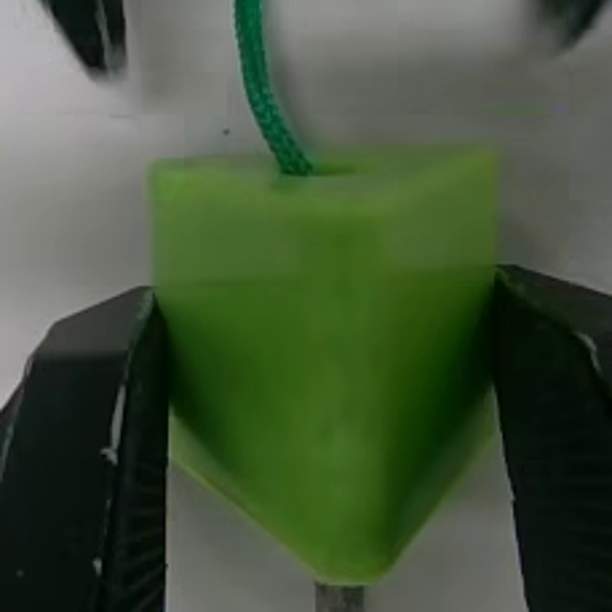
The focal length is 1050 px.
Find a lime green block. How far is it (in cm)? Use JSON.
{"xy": [324, 297], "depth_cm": 7.8}
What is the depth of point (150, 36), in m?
0.105
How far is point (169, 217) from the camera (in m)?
0.092
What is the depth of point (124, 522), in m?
0.068
